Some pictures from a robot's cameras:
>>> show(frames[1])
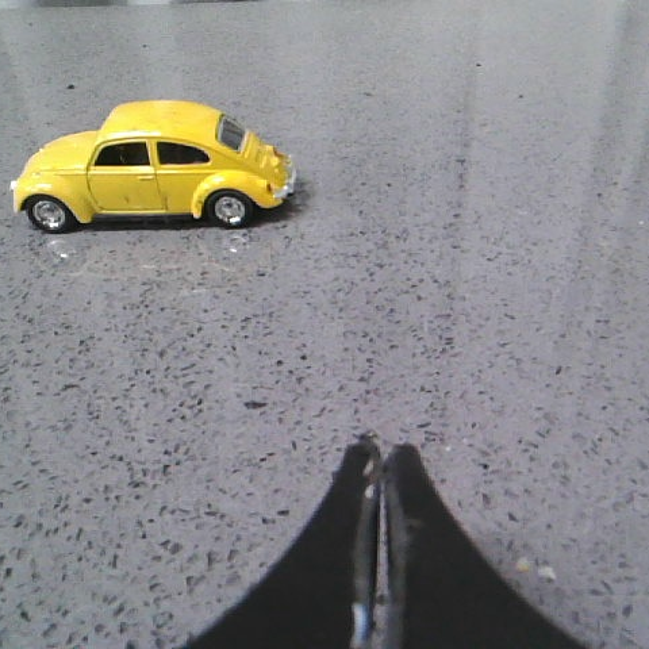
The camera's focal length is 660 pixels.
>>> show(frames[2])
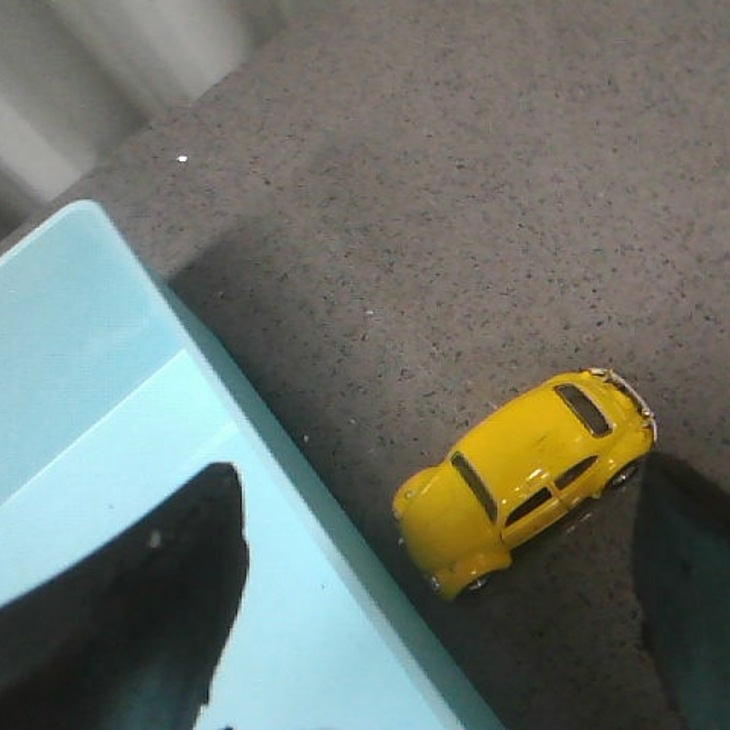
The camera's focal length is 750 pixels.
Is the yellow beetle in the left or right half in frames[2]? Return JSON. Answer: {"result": "right"}
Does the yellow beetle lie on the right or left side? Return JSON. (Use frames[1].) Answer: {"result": "left"}
